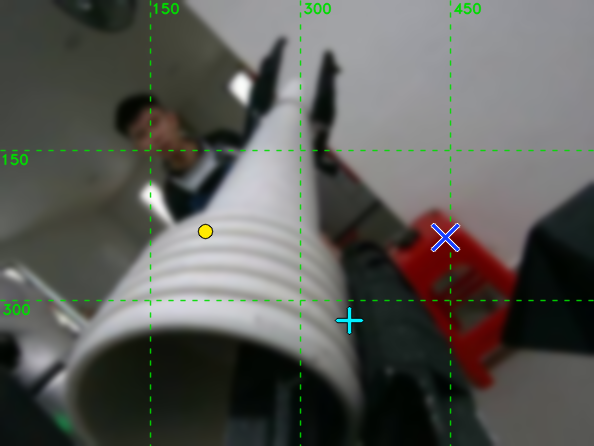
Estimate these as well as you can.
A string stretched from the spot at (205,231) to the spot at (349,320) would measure 3.0 cm.
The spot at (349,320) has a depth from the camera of 6.7 cm.
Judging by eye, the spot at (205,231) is 6.7 cm from the camera.
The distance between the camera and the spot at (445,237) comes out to 87.2 cm.
